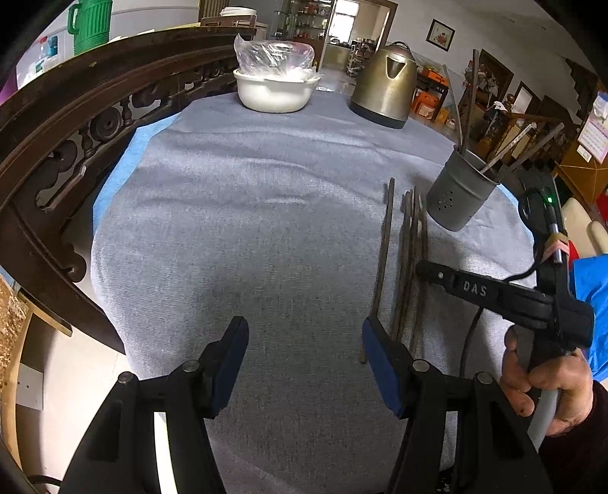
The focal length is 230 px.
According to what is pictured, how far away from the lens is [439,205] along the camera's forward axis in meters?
0.271

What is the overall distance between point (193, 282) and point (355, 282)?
141mm

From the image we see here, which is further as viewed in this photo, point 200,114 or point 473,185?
point 200,114

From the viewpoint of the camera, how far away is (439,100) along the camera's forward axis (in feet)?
8.987

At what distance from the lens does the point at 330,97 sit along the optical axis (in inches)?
21.18

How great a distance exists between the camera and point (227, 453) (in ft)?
0.366

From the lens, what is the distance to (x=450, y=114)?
10.003 ft

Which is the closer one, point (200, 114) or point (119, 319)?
point (119, 319)

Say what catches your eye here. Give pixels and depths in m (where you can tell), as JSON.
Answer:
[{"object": "grey cloth", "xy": [247, 228], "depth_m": 0.219}, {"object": "carved dark wooden rail", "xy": [57, 152]}, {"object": "metal kettle", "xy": [387, 91], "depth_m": 0.404}, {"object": "plastic bag", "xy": [271, 58]}]

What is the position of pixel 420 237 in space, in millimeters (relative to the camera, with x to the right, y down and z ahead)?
(140, -28, 253)

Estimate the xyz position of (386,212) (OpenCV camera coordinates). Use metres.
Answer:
(0.101, -0.058, 0.267)

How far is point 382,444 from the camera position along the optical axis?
0.129m

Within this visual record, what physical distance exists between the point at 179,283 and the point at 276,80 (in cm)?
37.0

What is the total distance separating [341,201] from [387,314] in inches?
5.47

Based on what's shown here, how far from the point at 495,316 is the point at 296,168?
315 mm

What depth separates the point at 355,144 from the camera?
1.195 feet

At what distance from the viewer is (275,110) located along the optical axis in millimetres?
392

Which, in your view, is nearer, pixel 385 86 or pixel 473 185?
pixel 473 185
